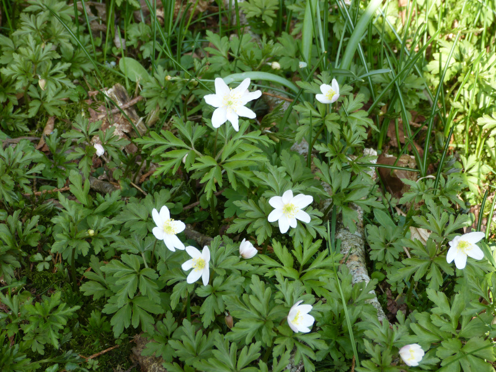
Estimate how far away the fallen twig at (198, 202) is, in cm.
130.0
